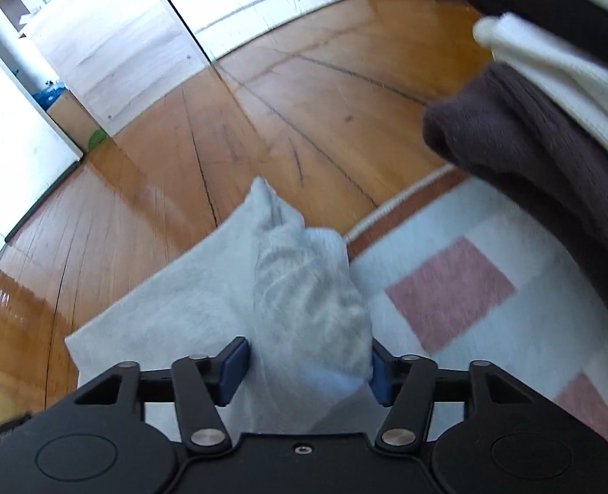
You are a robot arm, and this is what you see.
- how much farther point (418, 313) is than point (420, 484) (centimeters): 16.3
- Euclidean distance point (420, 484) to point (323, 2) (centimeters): 132.1
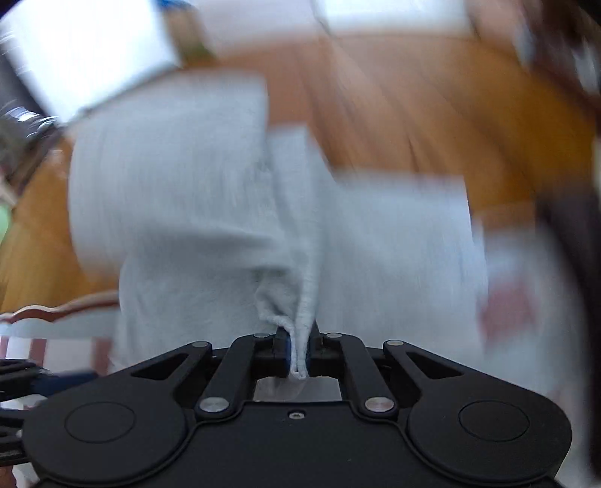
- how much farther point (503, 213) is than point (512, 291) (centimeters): 4.8
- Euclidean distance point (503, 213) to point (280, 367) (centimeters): 32.0
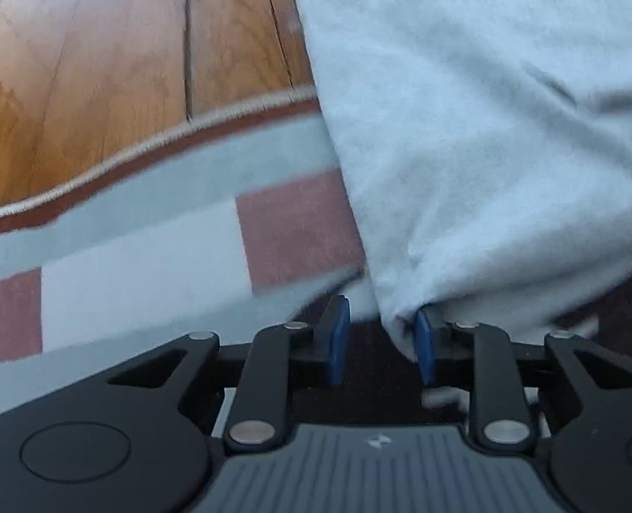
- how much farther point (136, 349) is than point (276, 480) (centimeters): 16.4
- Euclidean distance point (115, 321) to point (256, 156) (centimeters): 12.6
